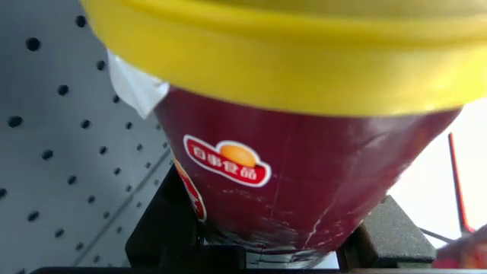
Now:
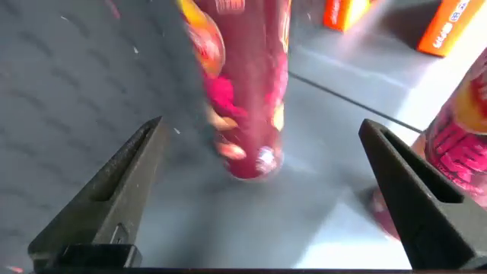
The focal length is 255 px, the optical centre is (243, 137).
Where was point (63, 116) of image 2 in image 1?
out of view
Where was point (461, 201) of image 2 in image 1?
on the gripper
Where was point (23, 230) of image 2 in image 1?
out of view
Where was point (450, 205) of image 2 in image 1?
on the gripper
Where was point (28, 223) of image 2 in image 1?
out of view
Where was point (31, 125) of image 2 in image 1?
out of view
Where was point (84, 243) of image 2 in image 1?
on the gripper
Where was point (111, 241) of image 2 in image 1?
on the gripper
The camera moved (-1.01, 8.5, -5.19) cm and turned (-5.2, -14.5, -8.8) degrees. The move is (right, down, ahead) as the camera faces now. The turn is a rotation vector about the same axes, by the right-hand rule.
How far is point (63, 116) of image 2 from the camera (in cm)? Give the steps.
In image 1: out of view, so can't triangulate
Estimated depth ~ 18.1 cm
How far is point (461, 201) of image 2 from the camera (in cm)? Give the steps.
In image 1: it moves with the camera, so can't triangulate
Estimated depth ~ 7.9 cm
